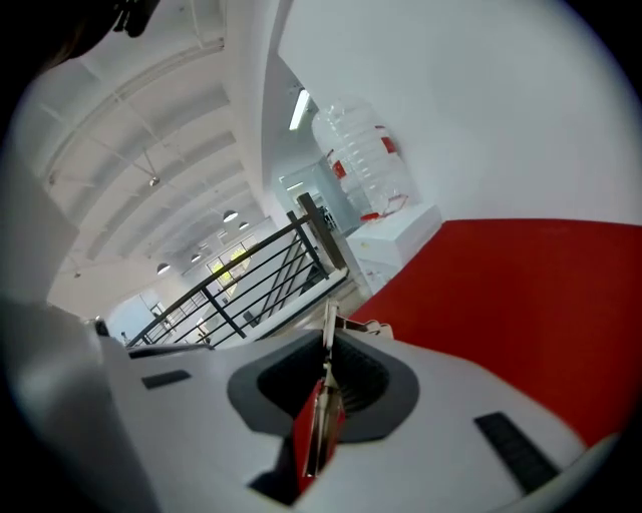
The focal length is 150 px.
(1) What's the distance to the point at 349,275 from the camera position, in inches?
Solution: About 87.0 inches from the camera.
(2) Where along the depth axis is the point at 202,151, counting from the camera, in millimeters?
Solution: Its depth is about 2677 millimeters.
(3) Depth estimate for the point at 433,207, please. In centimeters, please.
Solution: 47.8 centimeters or so.
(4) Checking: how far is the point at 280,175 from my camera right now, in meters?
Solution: Approximately 4.001 meters.
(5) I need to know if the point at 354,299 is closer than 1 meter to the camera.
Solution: nope
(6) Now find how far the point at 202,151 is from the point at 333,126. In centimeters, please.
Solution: Around 434.7 centimeters, point to point.
